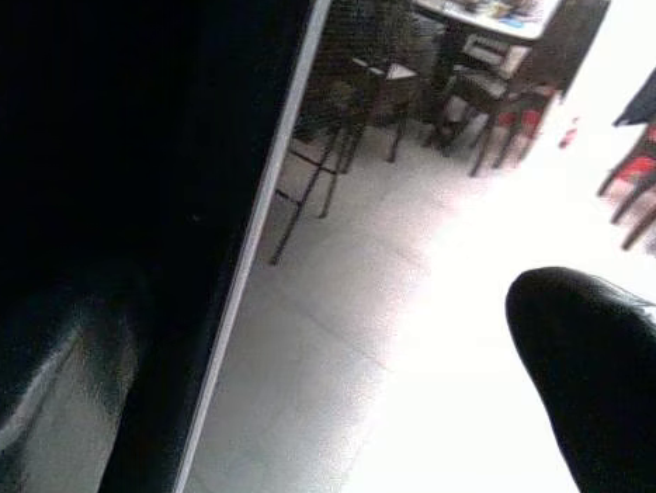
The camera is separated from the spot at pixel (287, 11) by 0.082 m.
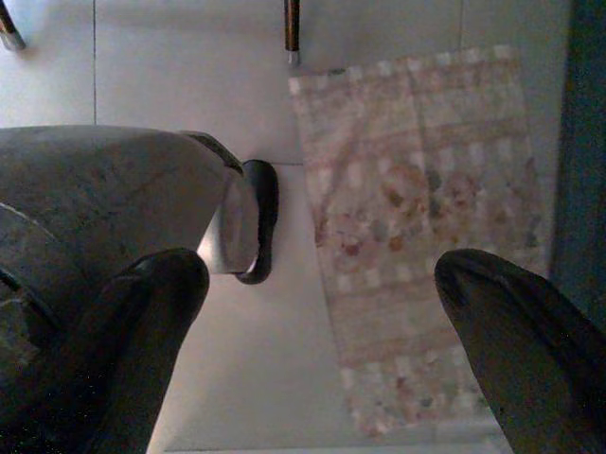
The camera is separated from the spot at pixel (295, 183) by 0.617 m.
